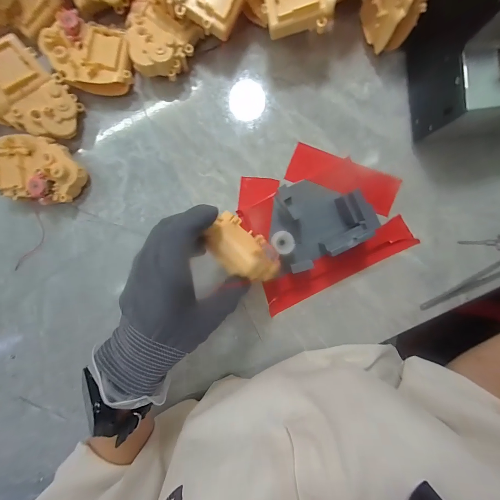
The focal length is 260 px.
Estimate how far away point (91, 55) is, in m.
0.285
